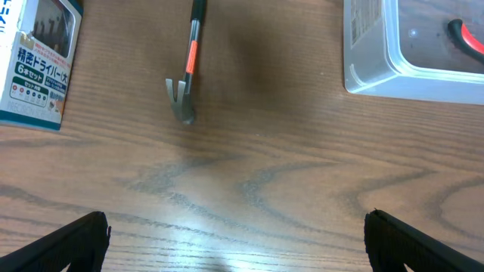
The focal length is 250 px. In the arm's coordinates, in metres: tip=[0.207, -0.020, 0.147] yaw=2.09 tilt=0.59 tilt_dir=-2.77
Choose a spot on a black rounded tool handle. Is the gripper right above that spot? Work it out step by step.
Black rounded tool handle: pixel (467, 44)
Where the gripper would land: (227, 188)
Gap right in the picture ~ 0.275 m
Gap up in the picture ~ 0.167 m
Picture right, in the arm's axes = (cos(yaw), sin(yaw)) = (cos(2.09), sin(2.09)) = (-0.496, 0.868)
Picture up, in the arm's axes = (-sin(yaw), cos(yaw)) = (-0.868, -0.496)
Move = gap right * picture right + gap up * picture up = 0.275 * (-0.496, 0.868) + 0.167 * (-0.868, -0.496) = (-0.281, 0.156) m
New position = tip + move = (0.207, -0.020) + (-0.281, 0.156) = (-0.074, 0.136) m
Length of the move = sqrt((-0.281)**2 + 0.156**2) = 0.321 m
Lined up (within 0.02 m)? 0.321 >= 0.02, so no
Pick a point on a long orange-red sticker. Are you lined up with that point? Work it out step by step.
Long orange-red sticker: pixel (192, 57)
Where the gripper would land: (227, 188)
Gap right in the picture ~ -0.038 m
Gap up in the picture ~ 0.127 m
Picture right, in the arm's axes = (cos(yaw), sin(yaw)) = (cos(2.09), sin(2.09)) = (-0.496, 0.868)
Picture up, in the arm's axes = (-sin(yaw), cos(yaw)) = (-0.868, -0.496)
Move = gap right * picture right + gap up * picture up = -0.038 * (-0.496, 0.868) + 0.127 * (-0.868, -0.496) = (-0.091, -0.096) m
New position = tip + move = (0.207, -0.020) + (-0.091, -0.096) = (0.116, -0.116) m
Length of the move = sqrt((-0.091)**2 + (-0.096)**2) = 0.132 m
Lined up (within 0.02 m)? 0.132 >= 0.02, so no
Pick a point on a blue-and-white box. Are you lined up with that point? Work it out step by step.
Blue-and-white box: pixel (39, 22)
Where the gripper would land: (227, 188)
Gap right in the picture ~ -0.158 m
Gap up in the picture ~ 0.136 m
Picture right, in the arm's axes = (cos(yaw), sin(yaw)) = (cos(2.09), sin(2.09)) = (-0.496, 0.868)
Picture up, in the arm's axes = (-sin(yaw), cos(yaw)) = (-0.868, -0.496)
Move = gap right * picture right + gap up * picture up = -0.158 * (-0.496, 0.868) + 0.136 * (-0.868, -0.496) = (-0.040, -0.205) m
New position = tip + move = (0.207, -0.020) + (-0.040, -0.205) = (0.167, -0.225) m
Length of the move = sqrt((-0.040)**2 + (-0.205)**2) = 0.209 m
Lined up (within 0.02 m)? 0.209 >= 0.02, so no
